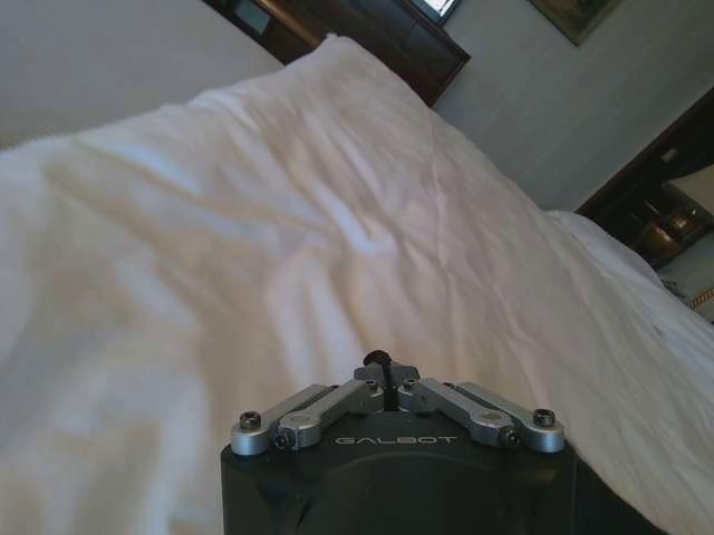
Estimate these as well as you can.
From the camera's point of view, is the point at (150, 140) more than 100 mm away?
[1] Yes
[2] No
[1] Yes
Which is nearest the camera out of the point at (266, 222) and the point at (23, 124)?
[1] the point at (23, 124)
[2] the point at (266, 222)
[2] the point at (266, 222)
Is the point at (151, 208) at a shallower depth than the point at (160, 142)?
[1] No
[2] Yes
[2] Yes
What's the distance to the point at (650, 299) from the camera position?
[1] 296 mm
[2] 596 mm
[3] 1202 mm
[3] 1202 mm
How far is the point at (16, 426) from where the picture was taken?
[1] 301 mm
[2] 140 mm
[2] 140 mm
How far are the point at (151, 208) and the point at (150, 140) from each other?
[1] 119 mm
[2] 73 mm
[2] 73 mm
